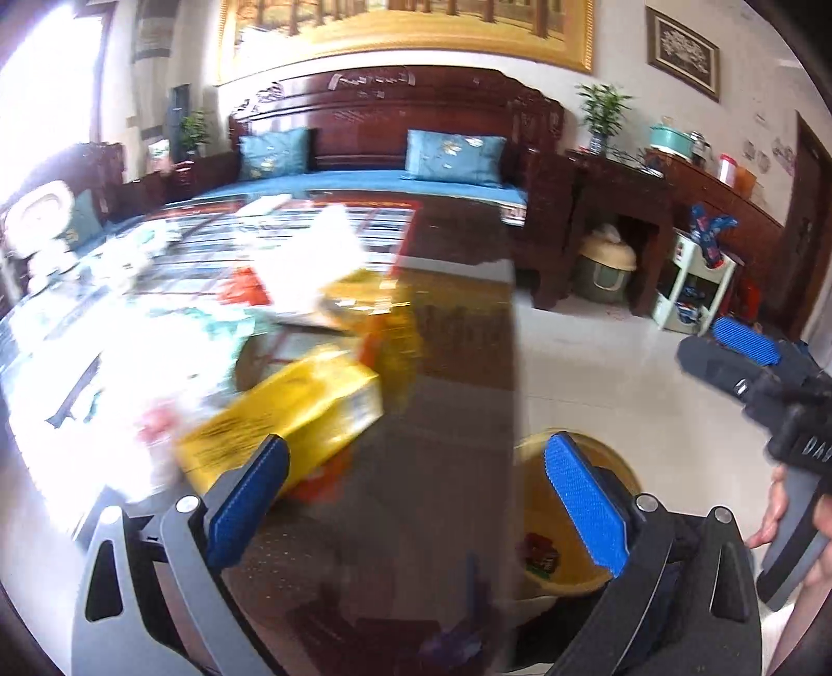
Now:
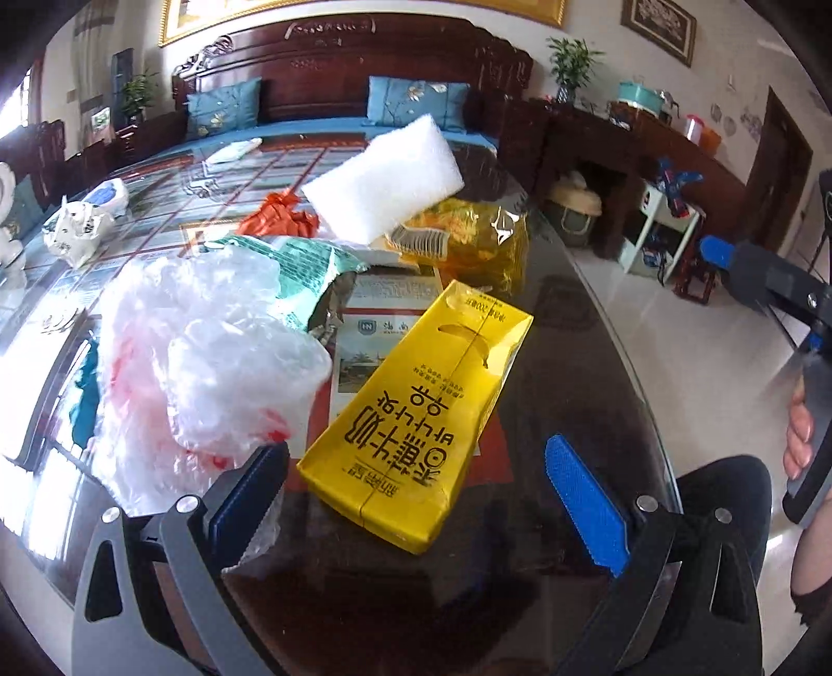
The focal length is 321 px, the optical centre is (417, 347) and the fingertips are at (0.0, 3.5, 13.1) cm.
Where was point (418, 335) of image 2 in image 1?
[274, 383]
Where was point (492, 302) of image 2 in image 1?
[341, 366]
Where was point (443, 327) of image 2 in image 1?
[294, 379]
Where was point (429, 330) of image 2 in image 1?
[284, 379]
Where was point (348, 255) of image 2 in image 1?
[263, 322]
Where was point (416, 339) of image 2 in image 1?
[271, 386]
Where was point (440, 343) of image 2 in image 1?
[284, 390]
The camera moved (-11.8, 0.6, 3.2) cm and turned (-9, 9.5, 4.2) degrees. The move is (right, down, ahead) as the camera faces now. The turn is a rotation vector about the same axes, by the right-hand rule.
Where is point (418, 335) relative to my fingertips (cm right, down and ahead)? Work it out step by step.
Match in image 1: (274, 383)
Lens distortion: small
Without the rotation = (274, 383) rotated by (9, -9.5, -4.2) degrees = (207, 347)
Shift in x = 207 - 418 = -211 px
Pixels from centre = 207 - 417 = -210 px
Depth = (focal length * move right - pixels from centre * move ahead) / shift = (321 * (-11.8) - (-210) * 3.2) / (-211) = (-3787.8 - (-672)) / (-211) = -3115.8 / (-211) = 14.8 cm
Right of the camera = (x - centre x) * depth / focal length = (418 - 417) * 14.8 / 321 = 0.0 cm
Down from the camera = (y - centre y) * depth / focal length = (335 - 347) * 14.8 / 321 = -0.6 cm
Offset = (right, down, depth) - fingertips = (0.0, -0.6, 14.8) - (0.0, 3.5, 13.1) = (0.0, -4.1, 1.7) cm
Between the fingers? no
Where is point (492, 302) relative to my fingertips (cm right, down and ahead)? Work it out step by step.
Match in image 1: (341, 366)
Lens distortion: small
Without the rotation = (341, 366) rotated by (9, -9.5, -4.2) degrees = (282, 323)
Shift in x = 282 - 492 = -210 px
Pixels from centre = 282 - 417 = -135 px
Depth = (focal length * move right - pixels from centre * move ahead) / shift = (321 * (-11.8) - (-135) * 3.2) / (-210) = (-3787.8 - (-432)) / (-210) = -3355.8 / (-210) = 16.0 cm
Right of the camera: about 3.9 cm
Down from the camera: about -2.3 cm
Offset = (right, down, depth) - fingertips = (3.9, -2.3, 16.0) - (0.0, 3.5, 13.1) = (3.9, -5.8, 2.9) cm
Between the fingers? no
